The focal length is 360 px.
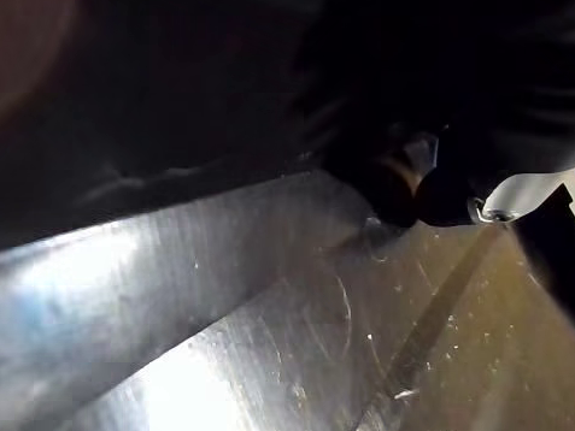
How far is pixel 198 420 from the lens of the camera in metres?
0.06

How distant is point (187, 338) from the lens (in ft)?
0.21

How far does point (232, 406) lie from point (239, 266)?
26 millimetres

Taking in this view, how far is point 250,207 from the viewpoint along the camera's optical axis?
7.7cm

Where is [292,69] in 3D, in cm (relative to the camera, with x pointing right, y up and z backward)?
(0.1, 2.7, -6.8)

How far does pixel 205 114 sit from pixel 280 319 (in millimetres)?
42

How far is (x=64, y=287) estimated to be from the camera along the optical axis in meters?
0.06

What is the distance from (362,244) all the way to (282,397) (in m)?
0.04

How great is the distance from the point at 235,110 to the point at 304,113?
1.5 centimetres

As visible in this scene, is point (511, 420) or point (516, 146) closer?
point (516, 146)

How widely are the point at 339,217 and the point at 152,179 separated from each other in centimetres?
4.5

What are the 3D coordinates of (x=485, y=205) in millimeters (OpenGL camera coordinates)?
(46, 2, -81)

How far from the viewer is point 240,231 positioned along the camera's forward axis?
75mm

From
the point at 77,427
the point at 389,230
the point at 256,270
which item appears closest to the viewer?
the point at 77,427

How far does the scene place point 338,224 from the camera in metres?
0.09

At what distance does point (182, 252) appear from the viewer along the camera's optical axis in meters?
0.07

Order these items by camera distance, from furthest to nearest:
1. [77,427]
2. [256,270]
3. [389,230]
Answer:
[389,230]
[256,270]
[77,427]

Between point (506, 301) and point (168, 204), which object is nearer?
point (168, 204)

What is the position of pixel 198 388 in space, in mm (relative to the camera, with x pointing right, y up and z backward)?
(-15, -30, -62)

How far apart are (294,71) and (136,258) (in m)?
0.04

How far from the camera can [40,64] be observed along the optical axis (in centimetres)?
6.1

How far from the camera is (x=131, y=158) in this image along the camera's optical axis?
62 mm
